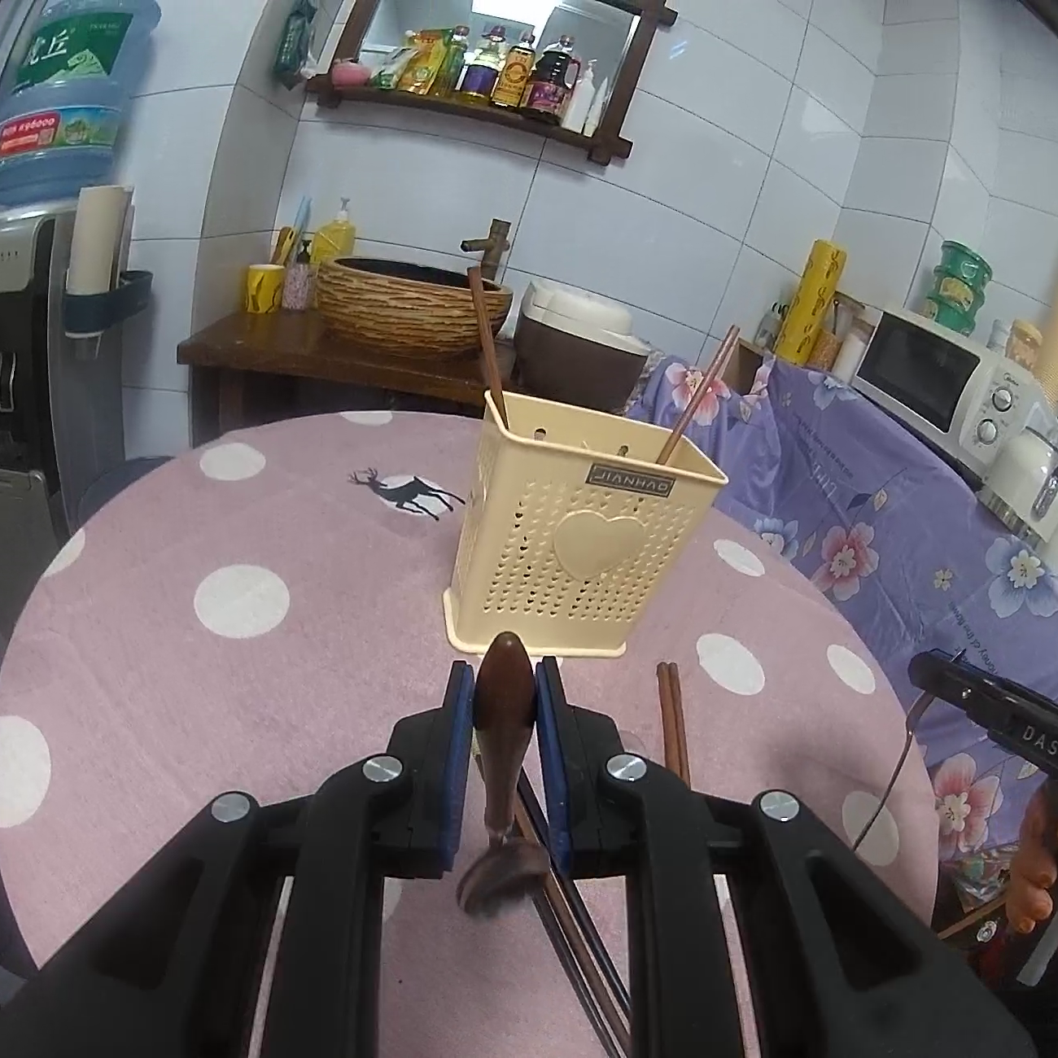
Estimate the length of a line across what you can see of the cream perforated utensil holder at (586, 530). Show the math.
Physical span ≈ 16.7 cm
Edge pixels: (560, 655), (611, 415)
Apparent span = √((611 - 560)² + (655 - 415)²) = 245 px
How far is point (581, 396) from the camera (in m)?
0.827
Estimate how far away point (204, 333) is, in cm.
73.7
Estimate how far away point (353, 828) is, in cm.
6.3
